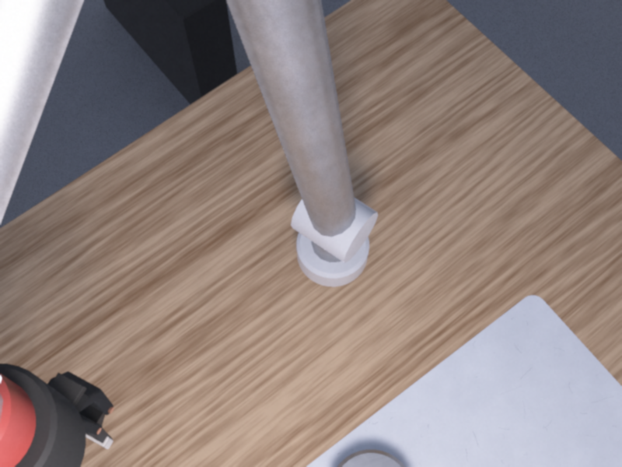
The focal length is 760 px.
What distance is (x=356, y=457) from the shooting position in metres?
0.75

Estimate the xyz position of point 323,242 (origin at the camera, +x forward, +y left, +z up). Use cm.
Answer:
(76.6, -1.3, -0.9)

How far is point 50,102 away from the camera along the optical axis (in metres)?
2.04

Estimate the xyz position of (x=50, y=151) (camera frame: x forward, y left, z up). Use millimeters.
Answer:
(1985, 676, 213)

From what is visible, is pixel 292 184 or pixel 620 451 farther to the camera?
pixel 292 184

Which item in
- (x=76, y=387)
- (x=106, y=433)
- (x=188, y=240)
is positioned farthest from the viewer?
(x=188, y=240)

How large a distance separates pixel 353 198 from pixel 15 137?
490 mm

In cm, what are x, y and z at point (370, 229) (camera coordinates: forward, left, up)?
(79.3, -6.2, 0.4)

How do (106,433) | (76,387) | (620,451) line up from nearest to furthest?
(76,387), (106,433), (620,451)

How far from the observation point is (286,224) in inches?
34.83

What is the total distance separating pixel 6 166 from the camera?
0.24m

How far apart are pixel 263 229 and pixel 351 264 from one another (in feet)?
0.39

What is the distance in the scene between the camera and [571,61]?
2.10 m

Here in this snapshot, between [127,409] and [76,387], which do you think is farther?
[127,409]

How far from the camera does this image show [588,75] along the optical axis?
2078 millimetres

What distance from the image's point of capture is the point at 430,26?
3.270 feet

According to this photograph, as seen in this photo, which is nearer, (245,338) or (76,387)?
(76,387)

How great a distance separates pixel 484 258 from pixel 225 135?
1.124ft

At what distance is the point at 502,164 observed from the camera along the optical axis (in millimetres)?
916

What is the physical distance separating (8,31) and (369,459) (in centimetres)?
61.3

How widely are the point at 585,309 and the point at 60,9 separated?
2.425ft

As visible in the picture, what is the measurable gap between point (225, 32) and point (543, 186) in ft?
3.47

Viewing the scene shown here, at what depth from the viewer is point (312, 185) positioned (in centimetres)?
60.6
